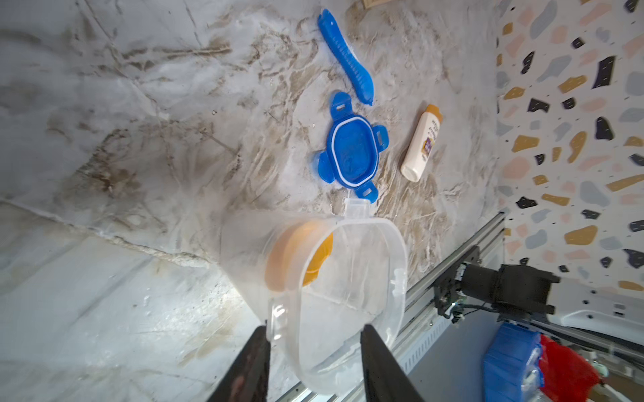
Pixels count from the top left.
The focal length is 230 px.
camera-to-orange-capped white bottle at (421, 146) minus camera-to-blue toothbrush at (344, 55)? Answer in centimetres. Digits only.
8.4
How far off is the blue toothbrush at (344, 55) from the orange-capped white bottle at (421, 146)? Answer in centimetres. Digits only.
17.0
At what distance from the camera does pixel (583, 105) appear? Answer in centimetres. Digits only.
50.0
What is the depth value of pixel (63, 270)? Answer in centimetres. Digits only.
14.5
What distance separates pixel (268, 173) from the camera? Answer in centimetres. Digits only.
22.5
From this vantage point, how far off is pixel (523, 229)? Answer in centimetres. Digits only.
64.0
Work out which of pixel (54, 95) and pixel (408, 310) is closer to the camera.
pixel (54, 95)
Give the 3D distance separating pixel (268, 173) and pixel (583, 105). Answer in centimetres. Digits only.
71.8
